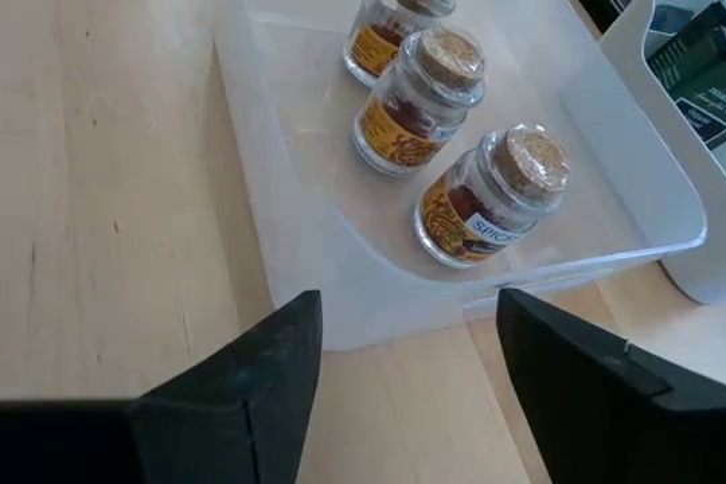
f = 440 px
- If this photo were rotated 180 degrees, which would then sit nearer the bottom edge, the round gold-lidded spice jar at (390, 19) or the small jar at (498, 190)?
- The round gold-lidded spice jar.
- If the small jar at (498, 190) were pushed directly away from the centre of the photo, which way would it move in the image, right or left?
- Right.
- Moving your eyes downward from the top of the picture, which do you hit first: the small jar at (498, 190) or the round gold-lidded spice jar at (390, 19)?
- The round gold-lidded spice jar.
